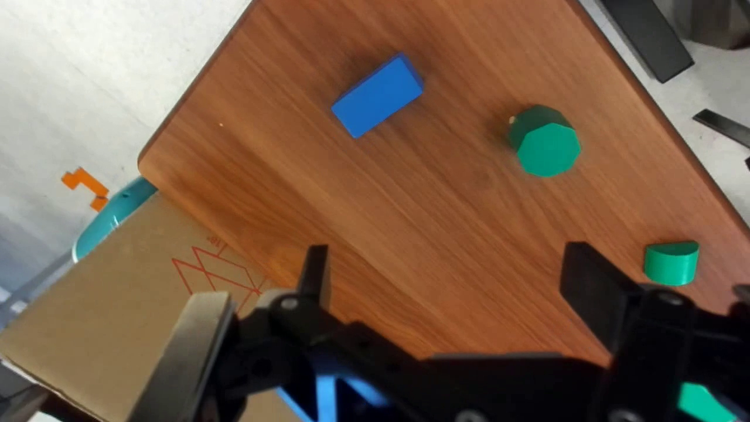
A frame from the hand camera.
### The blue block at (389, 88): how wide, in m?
0.030 m

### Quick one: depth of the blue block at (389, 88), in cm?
28.8 cm

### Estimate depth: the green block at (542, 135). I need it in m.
0.284 m

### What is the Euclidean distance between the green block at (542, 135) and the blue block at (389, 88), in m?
0.106 m

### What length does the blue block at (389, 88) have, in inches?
2.4 in

